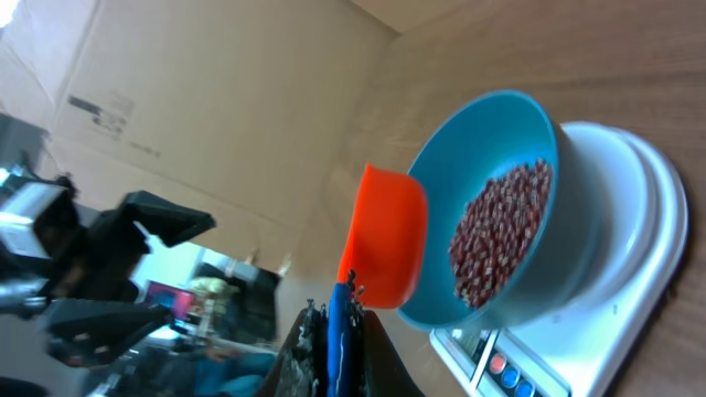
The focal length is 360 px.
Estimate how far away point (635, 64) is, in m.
0.27
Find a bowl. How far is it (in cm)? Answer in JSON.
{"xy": [501, 133], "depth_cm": 27.8}
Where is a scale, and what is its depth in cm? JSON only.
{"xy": [553, 357], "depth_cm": 22.2}
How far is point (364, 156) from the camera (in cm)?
78.4
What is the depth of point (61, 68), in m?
0.81
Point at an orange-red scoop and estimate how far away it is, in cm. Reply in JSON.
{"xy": [383, 253], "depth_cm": 13.0}
